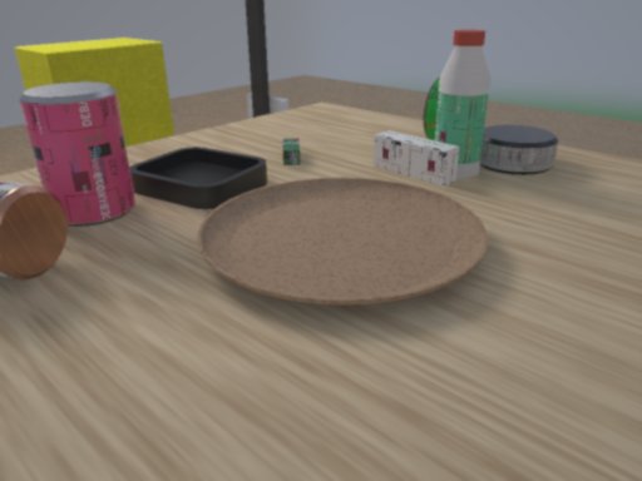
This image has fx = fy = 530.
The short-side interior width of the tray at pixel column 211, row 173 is 8.8 cm.
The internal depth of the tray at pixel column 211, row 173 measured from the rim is 1.5 cm.
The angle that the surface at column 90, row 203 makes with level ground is 90°.
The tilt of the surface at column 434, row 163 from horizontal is 90°.
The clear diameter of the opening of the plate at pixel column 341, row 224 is 21.5 cm.
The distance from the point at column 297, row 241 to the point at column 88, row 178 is 18.3 cm.
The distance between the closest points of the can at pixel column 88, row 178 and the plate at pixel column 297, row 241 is 8.8 cm.
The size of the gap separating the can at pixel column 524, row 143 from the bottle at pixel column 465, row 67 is 0.4 cm.
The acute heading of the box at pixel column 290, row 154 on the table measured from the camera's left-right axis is 87°.
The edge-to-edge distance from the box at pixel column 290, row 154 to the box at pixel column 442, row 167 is 8.3 cm.
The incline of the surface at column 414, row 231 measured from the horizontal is 0°.
